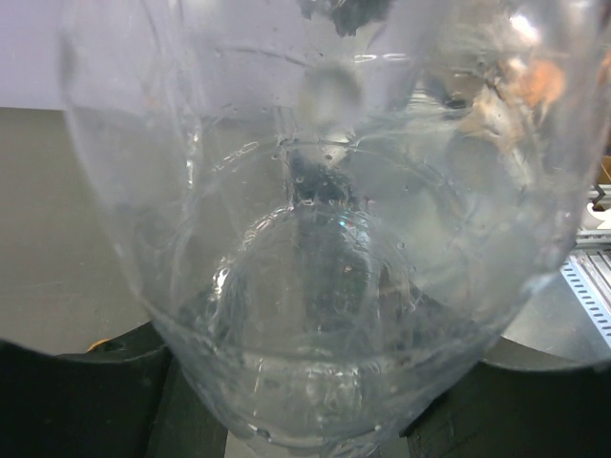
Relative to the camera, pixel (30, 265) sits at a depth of 0.500 m.
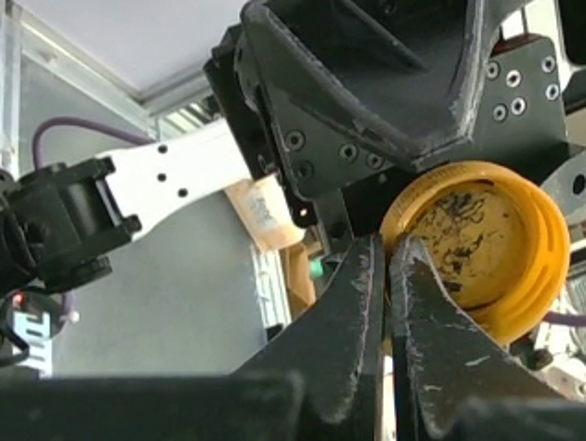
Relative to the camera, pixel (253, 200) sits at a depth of 1.030 m.
